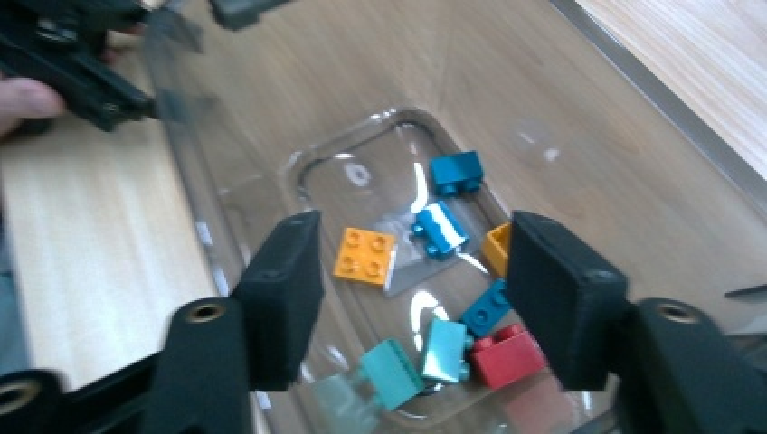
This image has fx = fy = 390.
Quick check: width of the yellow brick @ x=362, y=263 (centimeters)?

3.1

